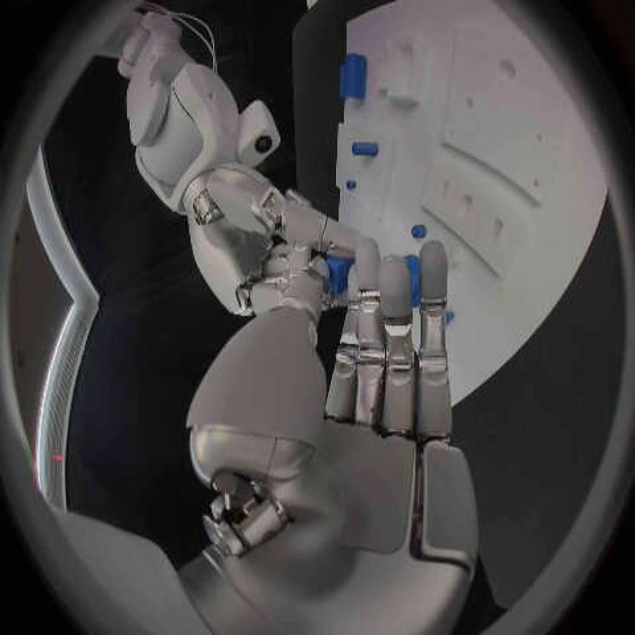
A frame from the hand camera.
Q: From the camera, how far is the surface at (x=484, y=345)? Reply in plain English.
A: The camera is separated from the surface at (x=484, y=345) by 15.0 cm.
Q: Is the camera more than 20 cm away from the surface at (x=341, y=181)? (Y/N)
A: Y
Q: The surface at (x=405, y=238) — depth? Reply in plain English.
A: The camera is separated from the surface at (x=405, y=238) by 22.8 cm.
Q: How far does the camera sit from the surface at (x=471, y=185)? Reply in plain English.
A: From where the picture was taken, the surface at (x=471, y=185) is about 11.7 cm away.
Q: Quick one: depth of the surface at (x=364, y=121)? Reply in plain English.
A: The surface at (x=364, y=121) lies at roughly 21.6 cm from the camera.
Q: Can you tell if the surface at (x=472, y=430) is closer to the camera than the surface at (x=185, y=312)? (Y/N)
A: Y
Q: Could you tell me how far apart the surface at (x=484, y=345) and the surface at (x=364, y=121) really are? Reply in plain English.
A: A string stretched from the surface at (x=484, y=345) to the surface at (x=364, y=121) would measure 29.9 cm.
